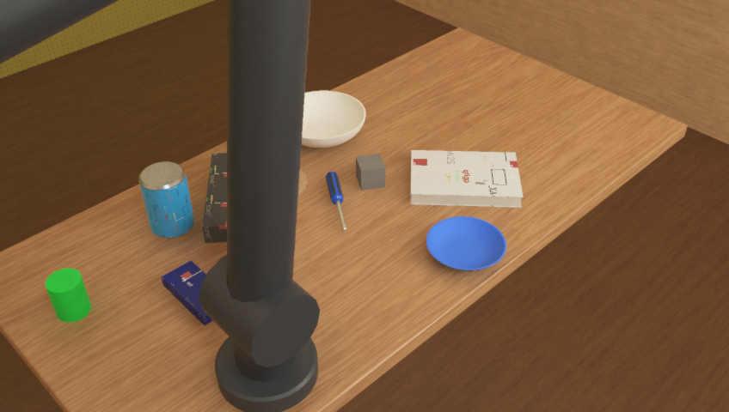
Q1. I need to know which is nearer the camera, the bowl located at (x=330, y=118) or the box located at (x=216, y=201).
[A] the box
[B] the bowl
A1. [A] the box

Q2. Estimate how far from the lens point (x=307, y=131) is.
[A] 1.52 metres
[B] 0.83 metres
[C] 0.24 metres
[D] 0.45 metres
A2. [A] 1.52 metres

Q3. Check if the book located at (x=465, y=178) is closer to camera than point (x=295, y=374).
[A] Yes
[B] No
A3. [B] No

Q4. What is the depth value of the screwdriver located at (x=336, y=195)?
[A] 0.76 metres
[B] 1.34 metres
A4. [B] 1.34 metres

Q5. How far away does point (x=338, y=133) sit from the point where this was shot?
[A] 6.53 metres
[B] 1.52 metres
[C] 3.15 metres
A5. [B] 1.52 metres

